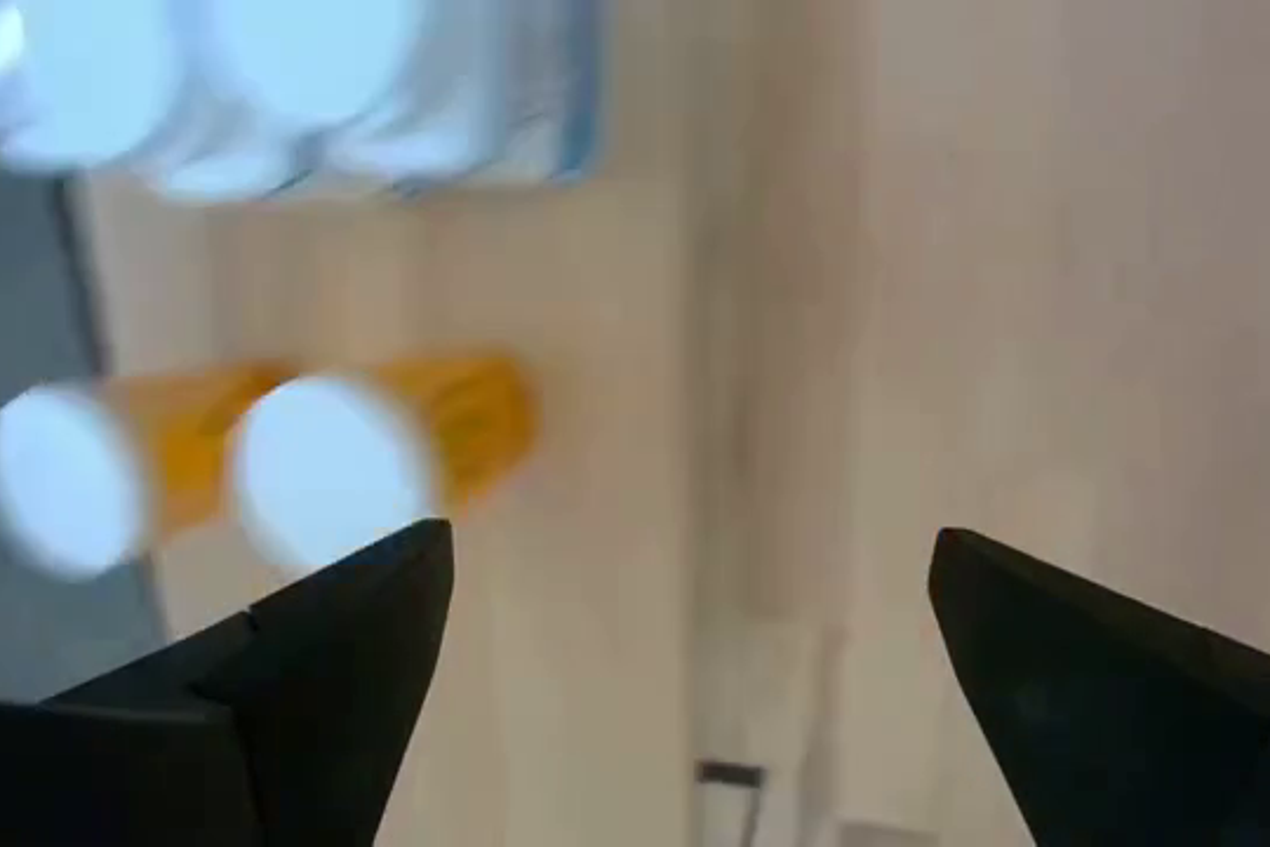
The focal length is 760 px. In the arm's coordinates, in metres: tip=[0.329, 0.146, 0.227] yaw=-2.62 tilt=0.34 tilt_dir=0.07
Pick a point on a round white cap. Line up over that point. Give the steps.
Round white cap: pixel (313, 59)
Spot straight below the gripper: (817, 370)
Offset right in the picture ≈ -0.062 m
Offset up in the picture ≈ 0.073 m
Picture right, in the arm's axes = (cos(yaw), sin(yaw)) = (cos(-2.62), sin(-2.62)) = (-0.867, -0.498)
Picture up, in the arm's axes = (-sin(yaw), cos(yaw)) = (0.498, -0.867)
Move = offset right × picture right + offset up × picture up = -0.062 × (-0.867, -0.498) + 0.073 × (0.498, -0.867) = (0.090, -0.032) m
Goal = tip + move = (0.329, 0.146) + (0.090, -0.032) = (0.419, 0.114) m
Distance to move = √(0.090² + (-0.032)²) = 0.096 m
Lined up before moving (within 0.02 m)? 0.096 ≥ 0.02, so no
